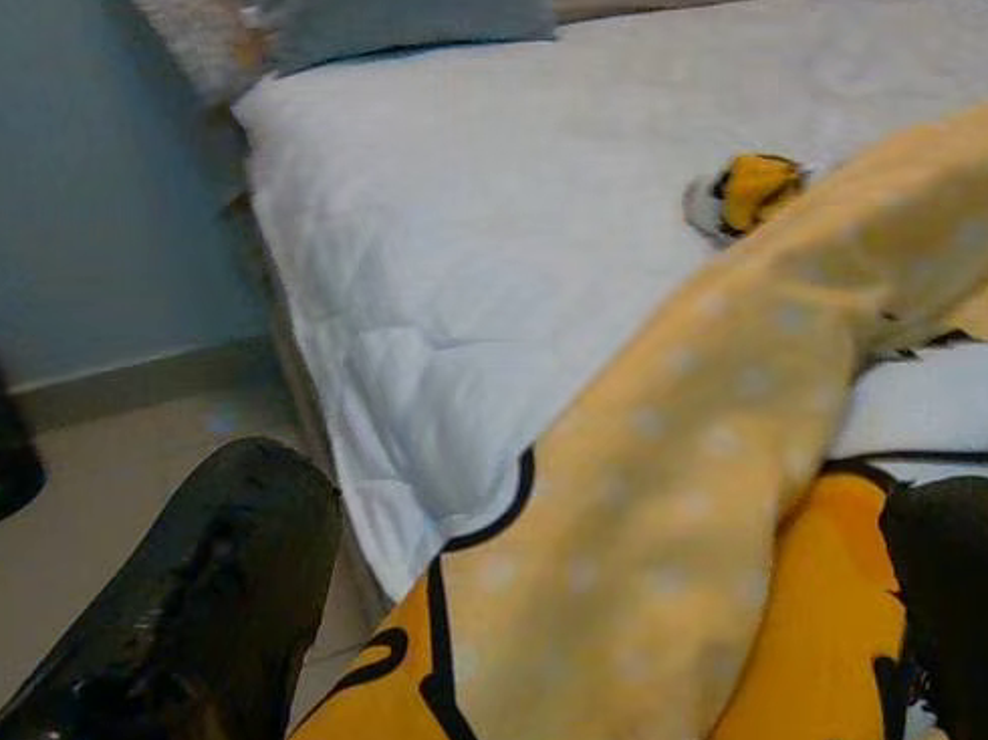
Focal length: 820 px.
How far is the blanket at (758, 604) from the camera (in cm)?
22.9
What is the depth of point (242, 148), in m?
1.118
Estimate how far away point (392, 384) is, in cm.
52.9
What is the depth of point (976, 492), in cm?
8.9
